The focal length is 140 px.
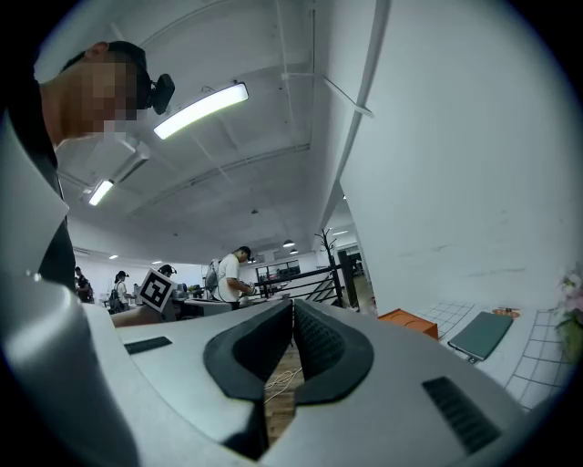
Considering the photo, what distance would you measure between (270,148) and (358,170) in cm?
198.7

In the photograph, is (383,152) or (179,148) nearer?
(383,152)

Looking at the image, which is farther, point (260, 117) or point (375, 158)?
point (260, 117)

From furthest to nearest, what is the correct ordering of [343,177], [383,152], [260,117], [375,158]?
[260,117], [343,177], [375,158], [383,152]

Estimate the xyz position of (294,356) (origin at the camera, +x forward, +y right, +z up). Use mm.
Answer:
(1461, 21, -1648)

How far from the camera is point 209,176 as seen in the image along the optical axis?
8.802 ft

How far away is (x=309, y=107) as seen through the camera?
1783 millimetres

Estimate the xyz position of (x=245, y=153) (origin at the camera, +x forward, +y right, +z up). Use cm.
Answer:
(246.7, -95.5, 157.1)

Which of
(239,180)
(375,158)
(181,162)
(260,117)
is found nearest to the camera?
(375,158)

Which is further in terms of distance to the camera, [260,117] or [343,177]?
[260,117]

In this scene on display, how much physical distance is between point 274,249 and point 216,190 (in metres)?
3.519

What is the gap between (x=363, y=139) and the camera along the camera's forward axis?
0.960m

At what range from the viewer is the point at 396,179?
2.452 feet

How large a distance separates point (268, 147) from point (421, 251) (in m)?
2.838

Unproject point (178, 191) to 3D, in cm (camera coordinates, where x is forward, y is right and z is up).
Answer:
(278.3, -284.7, 102.0)

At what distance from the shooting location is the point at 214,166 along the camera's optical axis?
8.298ft

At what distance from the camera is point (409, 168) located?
0.611 m

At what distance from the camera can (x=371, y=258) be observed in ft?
4.446

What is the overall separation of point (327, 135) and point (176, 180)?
328.6 cm

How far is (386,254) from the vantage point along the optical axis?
1047 millimetres

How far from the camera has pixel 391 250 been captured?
97.6cm

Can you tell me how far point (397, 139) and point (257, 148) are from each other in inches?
98.17

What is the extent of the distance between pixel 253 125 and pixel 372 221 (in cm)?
235.8
